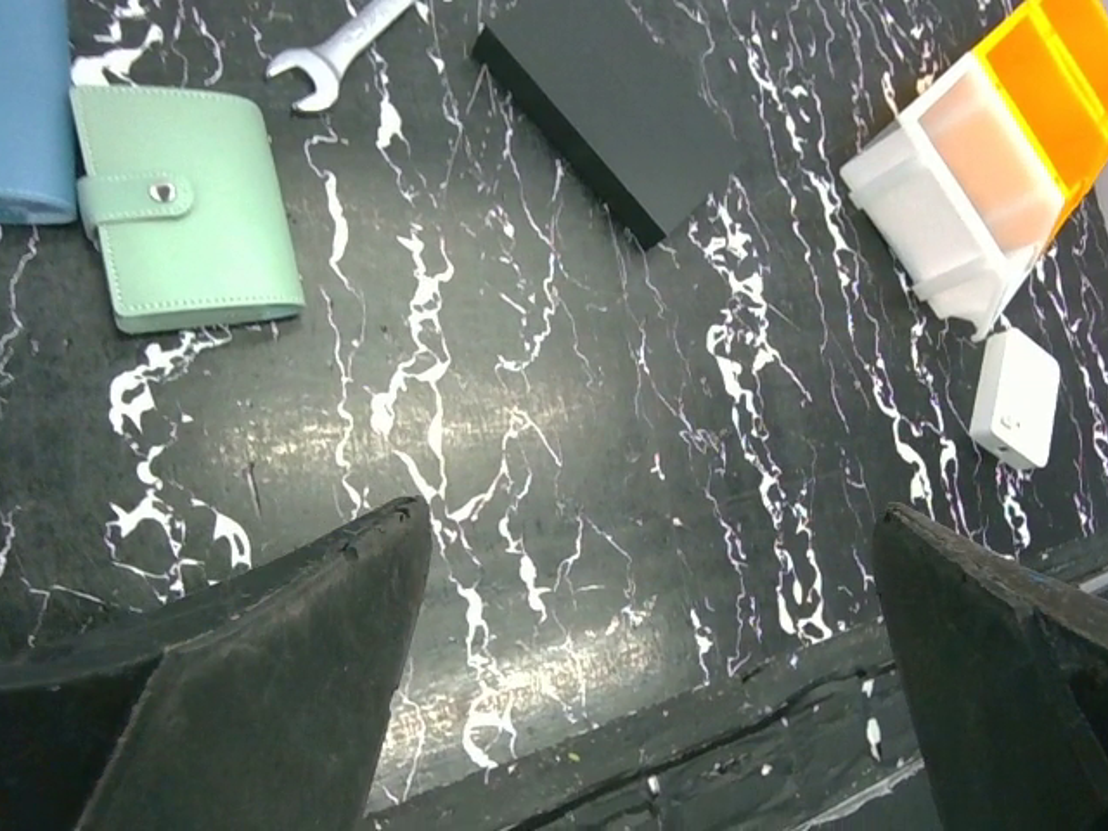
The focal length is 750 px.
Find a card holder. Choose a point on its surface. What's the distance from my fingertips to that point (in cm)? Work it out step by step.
Where the fingertips would meet: pixel (648, 512), depth ≈ 14.9 cm
Card holder: pixel (180, 186), depth ≈ 32.5 cm
Ahead = object depth - fingertip depth = 32.5 - 14.9 = 17.6 cm
Right of the fingertips ≈ -20.8 cm
Down from the fingertips ≈ -12.2 cm
Distance = sqrt(ahead^2 + right^2 + down^2) = sqrt(17.6^2 + (-20.8)^2 + (-12.2)^2) = 29.9 cm
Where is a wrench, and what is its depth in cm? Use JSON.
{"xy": [324, 59], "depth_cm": 39.2}
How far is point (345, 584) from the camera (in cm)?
11.0
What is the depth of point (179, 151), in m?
0.330
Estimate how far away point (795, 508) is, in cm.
49.8
